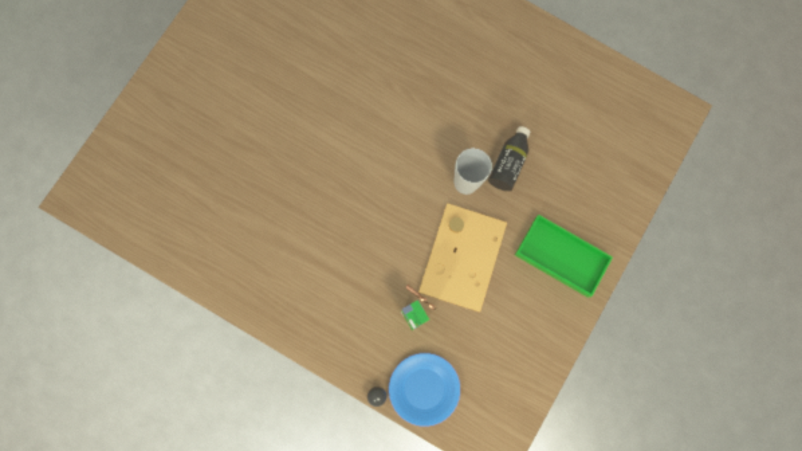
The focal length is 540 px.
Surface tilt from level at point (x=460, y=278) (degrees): 1 degree
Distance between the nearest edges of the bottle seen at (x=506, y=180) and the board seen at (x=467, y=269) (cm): 7cm
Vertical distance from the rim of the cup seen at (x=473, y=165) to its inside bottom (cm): 11cm
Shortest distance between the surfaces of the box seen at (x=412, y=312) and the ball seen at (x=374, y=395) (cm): 14cm
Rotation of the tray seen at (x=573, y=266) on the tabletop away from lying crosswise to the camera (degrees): 30 degrees
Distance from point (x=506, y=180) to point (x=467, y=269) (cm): 21cm
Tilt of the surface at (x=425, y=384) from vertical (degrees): 90 degrees
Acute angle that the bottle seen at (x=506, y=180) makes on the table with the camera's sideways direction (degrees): 66 degrees
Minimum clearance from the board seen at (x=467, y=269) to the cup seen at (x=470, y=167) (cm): 3cm
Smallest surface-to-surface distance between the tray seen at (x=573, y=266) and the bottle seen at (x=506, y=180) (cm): 8cm
